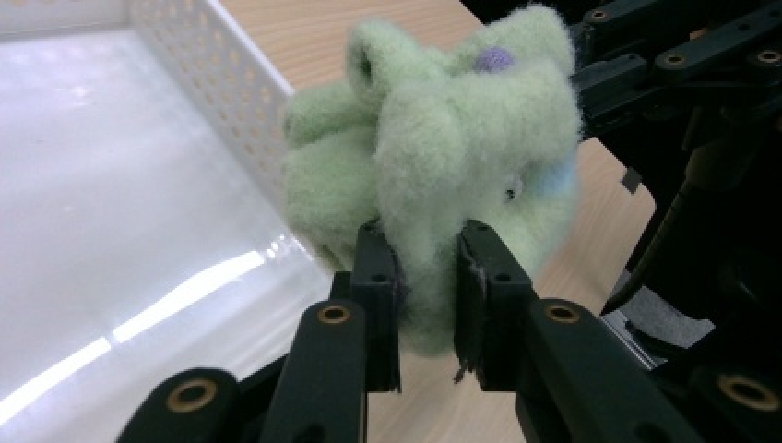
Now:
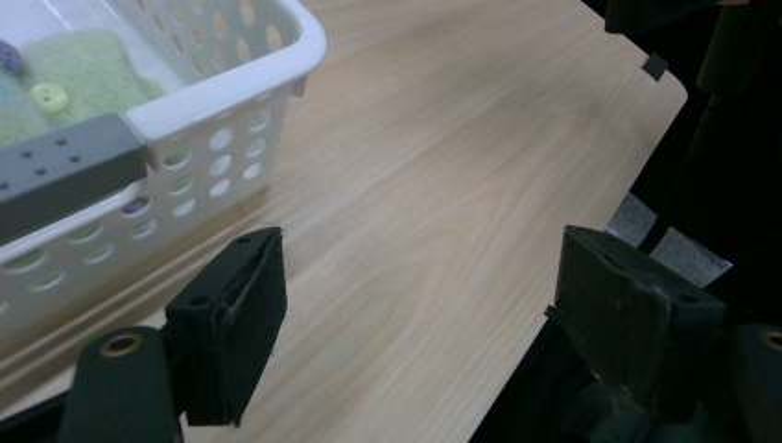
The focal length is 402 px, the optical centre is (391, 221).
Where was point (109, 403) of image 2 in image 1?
on the gripper
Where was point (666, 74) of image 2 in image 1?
[640, 187]
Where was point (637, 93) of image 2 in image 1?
[616, 206]
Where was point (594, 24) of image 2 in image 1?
[585, 138]
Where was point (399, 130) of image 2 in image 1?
hidden
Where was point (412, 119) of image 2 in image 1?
hidden
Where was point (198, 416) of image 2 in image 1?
on the gripper
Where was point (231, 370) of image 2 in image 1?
on the gripper
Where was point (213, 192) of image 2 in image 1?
hidden
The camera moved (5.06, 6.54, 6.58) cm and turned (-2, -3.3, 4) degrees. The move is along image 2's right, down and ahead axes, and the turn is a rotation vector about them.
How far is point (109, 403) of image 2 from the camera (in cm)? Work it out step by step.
Same point in image 1: it moves with the camera, so can't triangulate
Estimated depth ~ 5.0 cm
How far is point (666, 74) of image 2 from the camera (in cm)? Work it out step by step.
Same point in image 1: (640, 187)
Lens distortion: small
Corrected for the turn = (640, 187) rotated by (2, 3.3, -4) degrees = (671, 152)
Parallax in y = 152 - 74 = 78 px
Pixels from centre = 152 - 221 = -69 px
Depth = (focal length * move down - pixels from centre * move ahead) / parallax = (402 * 6.54 - (-69) * 6.58) / 78 = (2629.08 - (-454.02)) / 78 = 3083.1 / 78 = 39.5 cm
